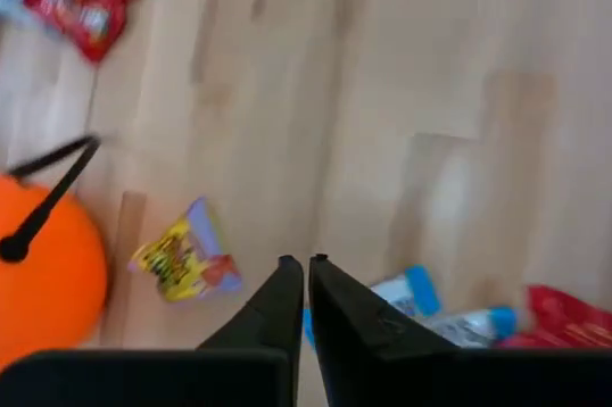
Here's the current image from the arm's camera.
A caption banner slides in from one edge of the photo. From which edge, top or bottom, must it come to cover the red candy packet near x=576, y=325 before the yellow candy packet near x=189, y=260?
bottom
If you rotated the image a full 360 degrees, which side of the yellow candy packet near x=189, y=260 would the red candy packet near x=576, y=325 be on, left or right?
right
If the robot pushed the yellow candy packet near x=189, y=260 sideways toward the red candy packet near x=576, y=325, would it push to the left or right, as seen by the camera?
right
